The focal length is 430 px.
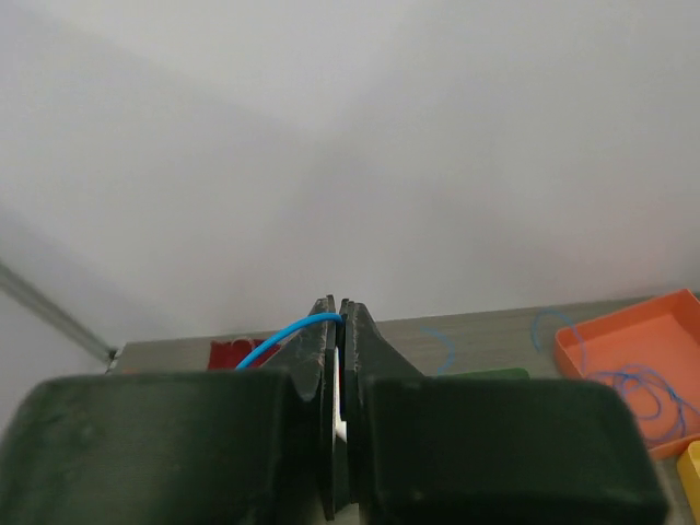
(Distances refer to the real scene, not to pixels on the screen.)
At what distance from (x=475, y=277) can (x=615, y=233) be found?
20.1 cm

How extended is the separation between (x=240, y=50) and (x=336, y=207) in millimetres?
225

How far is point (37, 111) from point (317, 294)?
458mm

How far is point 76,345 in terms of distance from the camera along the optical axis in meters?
0.873

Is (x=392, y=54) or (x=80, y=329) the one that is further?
(x=80, y=329)

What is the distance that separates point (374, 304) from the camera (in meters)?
0.747

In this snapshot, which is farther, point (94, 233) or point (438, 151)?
point (94, 233)

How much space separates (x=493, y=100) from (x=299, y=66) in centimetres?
20.8

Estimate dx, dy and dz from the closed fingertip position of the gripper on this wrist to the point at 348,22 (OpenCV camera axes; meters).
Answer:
(0.000, -0.248, 0.258)

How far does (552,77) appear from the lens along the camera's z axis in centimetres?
43.0

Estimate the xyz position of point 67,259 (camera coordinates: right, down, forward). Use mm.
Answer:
(-479, -4, 714)

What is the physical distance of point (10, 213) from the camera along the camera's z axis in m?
0.639

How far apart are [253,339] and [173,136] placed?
44.2 centimetres

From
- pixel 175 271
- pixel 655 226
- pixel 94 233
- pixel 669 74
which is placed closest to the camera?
pixel 669 74

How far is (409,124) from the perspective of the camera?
483 mm

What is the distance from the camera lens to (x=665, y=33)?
0.393 meters

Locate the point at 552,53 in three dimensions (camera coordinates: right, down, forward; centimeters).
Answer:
(19.6, -20.3, 41.3)

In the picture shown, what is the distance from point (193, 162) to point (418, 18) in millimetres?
320

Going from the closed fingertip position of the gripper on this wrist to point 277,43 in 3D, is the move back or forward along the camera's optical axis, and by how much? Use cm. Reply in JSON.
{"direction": "forward", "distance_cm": 27.8}

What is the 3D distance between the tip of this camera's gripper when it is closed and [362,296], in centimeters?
58.6

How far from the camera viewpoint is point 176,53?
442 millimetres

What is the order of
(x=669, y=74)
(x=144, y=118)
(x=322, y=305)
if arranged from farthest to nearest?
(x=144, y=118) → (x=669, y=74) → (x=322, y=305)

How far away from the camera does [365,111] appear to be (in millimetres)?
474

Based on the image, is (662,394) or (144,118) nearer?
(144,118)

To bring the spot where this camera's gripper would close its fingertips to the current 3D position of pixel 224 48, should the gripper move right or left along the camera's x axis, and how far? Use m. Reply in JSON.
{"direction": "left", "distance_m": 0.127}

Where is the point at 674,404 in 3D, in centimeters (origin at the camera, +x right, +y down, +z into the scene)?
(43.5, 19.2, 57.2)

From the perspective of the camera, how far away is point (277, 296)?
751 millimetres
